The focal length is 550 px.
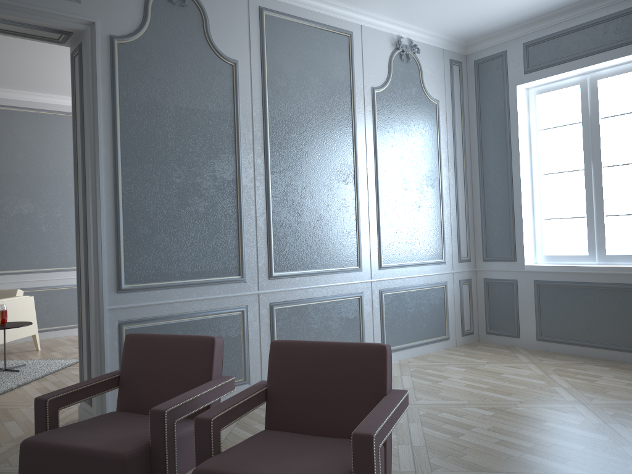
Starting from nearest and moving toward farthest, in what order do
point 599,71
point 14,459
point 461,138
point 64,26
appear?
point 14,459 < point 64,26 < point 599,71 < point 461,138

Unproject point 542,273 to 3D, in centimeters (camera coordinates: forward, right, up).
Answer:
(455, 188, -38)

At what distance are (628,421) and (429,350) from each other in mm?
1923

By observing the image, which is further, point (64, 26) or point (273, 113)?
point (273, 113)

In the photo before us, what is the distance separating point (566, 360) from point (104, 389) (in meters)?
3.43

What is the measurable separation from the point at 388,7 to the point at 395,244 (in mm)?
1833

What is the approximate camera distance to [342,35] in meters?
4.16

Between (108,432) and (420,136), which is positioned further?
(420,136)

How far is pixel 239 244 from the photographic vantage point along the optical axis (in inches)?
139

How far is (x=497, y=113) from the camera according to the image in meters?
4.86

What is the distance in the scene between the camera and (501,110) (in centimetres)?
483

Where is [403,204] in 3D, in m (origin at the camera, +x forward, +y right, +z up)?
(4.50, 0.72, 0.19)

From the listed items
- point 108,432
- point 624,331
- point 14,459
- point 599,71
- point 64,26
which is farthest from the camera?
point 599,71

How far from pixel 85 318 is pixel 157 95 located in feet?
4.42

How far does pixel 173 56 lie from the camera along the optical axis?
330 cm

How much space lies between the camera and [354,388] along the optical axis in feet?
6.12

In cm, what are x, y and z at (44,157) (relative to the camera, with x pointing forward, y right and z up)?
(618, -307, 79)

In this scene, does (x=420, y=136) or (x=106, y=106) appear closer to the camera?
(x=106, y=106)

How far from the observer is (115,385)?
2.26 metres

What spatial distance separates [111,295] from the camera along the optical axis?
9.88ft

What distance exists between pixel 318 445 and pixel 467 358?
293 cm

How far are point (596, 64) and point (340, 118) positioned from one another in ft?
6.57

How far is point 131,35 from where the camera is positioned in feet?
10.3
